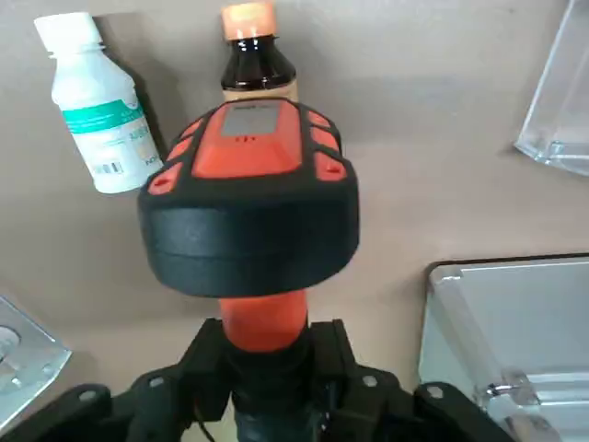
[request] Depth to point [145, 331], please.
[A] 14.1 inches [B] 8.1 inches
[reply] [A]
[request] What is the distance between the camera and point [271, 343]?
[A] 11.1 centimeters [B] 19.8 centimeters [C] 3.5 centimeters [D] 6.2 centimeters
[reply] [A]
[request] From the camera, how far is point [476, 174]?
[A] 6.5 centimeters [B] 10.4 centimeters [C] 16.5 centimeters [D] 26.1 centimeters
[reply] [D]
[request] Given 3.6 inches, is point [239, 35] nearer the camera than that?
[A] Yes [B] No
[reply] [B]
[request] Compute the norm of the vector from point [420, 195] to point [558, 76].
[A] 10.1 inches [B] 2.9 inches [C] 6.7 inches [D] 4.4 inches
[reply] [D]
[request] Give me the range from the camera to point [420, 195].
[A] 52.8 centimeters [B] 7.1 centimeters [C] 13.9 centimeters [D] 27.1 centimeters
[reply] [D]
